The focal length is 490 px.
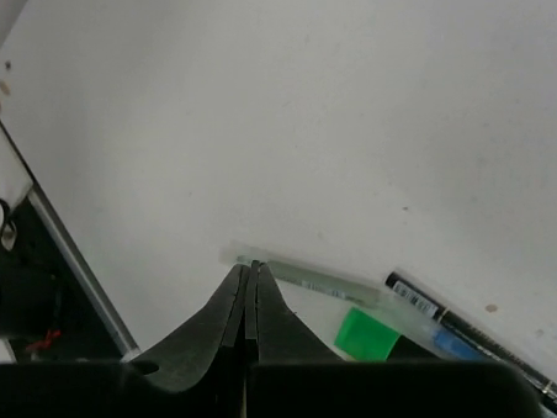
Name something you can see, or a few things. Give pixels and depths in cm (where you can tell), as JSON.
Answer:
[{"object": "green highlighter cap", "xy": [367, 333], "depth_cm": 27.2}, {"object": "grey pen", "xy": [323, 278], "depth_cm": 29.9}, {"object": "black-and-blue pen", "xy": [515, 369]}]

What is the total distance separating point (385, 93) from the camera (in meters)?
0.299

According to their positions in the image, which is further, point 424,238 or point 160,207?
point 160,207

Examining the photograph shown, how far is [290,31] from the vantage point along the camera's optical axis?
34.0 cm

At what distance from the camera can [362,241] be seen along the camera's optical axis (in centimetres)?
29.5

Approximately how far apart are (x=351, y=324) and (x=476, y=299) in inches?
2.68

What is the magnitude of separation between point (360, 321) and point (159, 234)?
0.582ft

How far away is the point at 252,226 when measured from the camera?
0.336 metres

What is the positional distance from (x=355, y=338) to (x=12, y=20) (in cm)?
52.1

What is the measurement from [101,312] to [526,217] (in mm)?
318

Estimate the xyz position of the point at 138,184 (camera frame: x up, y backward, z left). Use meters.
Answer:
(0.020, -0.396, 0.114)

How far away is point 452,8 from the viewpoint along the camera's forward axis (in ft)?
0.935

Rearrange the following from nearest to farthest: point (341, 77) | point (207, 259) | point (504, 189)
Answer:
point (504, 189) → point (341, 77) → point (207, 259)

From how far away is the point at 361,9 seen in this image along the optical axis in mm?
314

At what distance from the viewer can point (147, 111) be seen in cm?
40.1

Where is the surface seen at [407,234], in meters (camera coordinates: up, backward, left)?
(-0.015, -0.282, -0.074)

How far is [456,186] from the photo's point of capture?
272 mm
